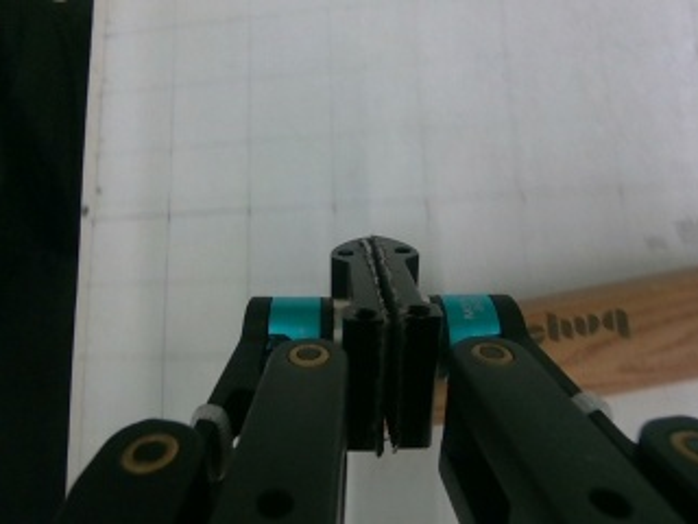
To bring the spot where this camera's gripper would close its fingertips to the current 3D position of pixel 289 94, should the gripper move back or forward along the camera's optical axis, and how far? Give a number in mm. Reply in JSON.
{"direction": "forward", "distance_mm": 20}

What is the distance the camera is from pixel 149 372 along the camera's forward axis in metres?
0.12

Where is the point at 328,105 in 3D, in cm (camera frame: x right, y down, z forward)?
(-0.6, -4.3, 13.1)

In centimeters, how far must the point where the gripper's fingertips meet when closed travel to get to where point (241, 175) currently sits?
4.7

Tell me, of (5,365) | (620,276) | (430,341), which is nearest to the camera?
(430,341)

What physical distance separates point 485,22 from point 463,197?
0.05 metres

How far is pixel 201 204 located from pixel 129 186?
0.02m

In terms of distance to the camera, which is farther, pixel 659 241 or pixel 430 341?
pixel 659 241

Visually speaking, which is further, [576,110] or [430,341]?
[576,110]

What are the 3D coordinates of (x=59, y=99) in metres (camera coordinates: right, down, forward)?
(-0.180, -0.101, 0.283)

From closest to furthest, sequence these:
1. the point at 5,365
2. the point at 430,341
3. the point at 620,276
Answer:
the point at 430,341
the point at 620,276
the point at 5,365

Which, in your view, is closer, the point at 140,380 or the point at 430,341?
the point at 430,341

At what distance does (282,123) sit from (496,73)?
59 millimetres

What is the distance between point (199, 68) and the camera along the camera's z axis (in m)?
0.14

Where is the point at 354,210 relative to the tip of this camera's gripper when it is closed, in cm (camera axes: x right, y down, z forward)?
(-0.1, -2.0, 1.3)

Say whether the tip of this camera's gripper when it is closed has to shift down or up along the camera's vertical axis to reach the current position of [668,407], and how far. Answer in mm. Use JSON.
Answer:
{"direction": "down", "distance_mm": 25}

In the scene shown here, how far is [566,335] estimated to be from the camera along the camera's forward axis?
97mm

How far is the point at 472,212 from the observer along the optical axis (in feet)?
0.41

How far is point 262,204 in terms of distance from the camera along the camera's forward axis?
0.13 meters

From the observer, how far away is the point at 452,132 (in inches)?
4.99

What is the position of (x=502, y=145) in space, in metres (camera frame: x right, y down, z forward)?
(0.040, -0.030, 0.125)

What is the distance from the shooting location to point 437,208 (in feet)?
0.41

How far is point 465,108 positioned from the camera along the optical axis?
128 millimetres

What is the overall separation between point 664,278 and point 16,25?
371 mm

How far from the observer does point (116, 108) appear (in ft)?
0.45

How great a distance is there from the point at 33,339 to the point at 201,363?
16.8 centimetres
